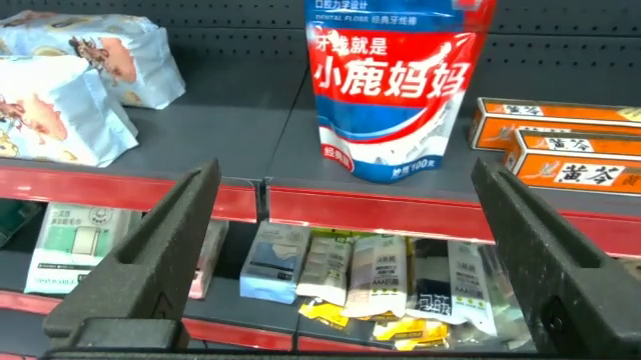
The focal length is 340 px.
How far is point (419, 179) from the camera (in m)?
0.334
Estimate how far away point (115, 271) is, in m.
0.077
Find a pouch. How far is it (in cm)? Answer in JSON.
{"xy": [390, 85], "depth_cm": 29.1}
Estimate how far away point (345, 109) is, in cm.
30.5
